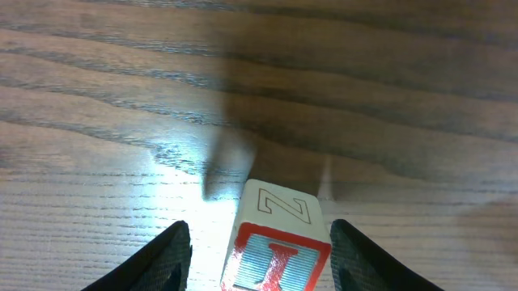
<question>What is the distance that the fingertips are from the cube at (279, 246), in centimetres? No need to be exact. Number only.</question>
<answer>2</answer>
